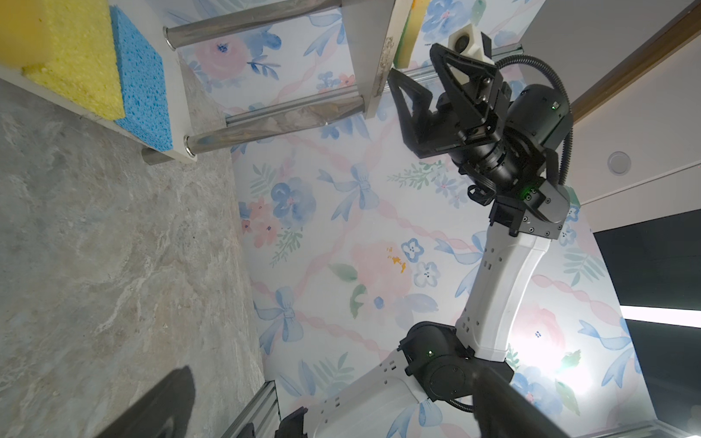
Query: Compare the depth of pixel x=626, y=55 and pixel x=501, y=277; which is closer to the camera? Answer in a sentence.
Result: In the comparison between pixel x=626, y=55 and pixel x=501, y=277, the closer to the camera is pixel x=501, y=277.
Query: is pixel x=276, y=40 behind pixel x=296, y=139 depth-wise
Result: nope
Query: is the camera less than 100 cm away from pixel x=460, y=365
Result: yep
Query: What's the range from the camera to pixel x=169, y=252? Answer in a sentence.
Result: The z-distance from the camera to pixel x=169, y=252 is 42.2 cm.
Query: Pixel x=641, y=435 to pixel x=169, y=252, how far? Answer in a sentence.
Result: Taking depth into account, pixel x=641, y=435 and pixel x=169, y=252 are 111.6 cm apart.
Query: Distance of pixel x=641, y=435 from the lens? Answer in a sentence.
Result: Along the camera's viewing axis, pixel x=641, y=435 is 75.0 cm out.
